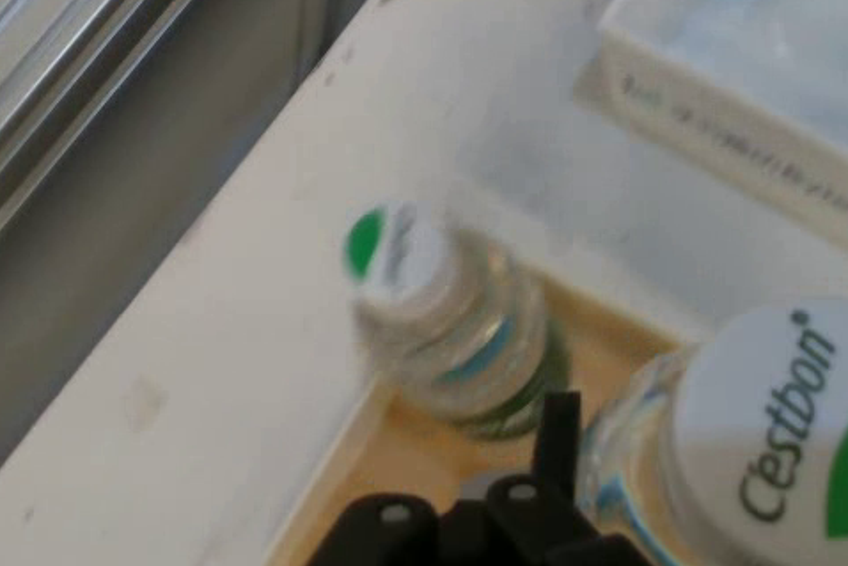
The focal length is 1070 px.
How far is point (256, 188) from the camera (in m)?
0.52
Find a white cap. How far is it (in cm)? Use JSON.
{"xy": [400, 256], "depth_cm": 28.4}
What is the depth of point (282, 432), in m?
0.48
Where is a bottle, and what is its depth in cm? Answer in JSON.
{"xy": [451, 314], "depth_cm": 30.4}
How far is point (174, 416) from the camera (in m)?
0.49
